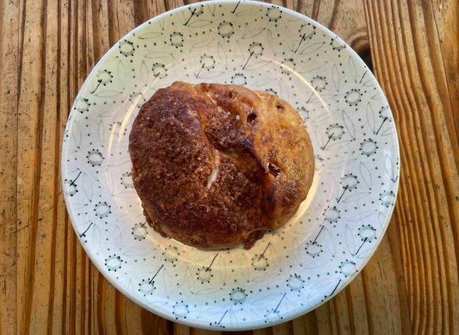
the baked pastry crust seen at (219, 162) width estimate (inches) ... 4.1
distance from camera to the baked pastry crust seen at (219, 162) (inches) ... 11.9
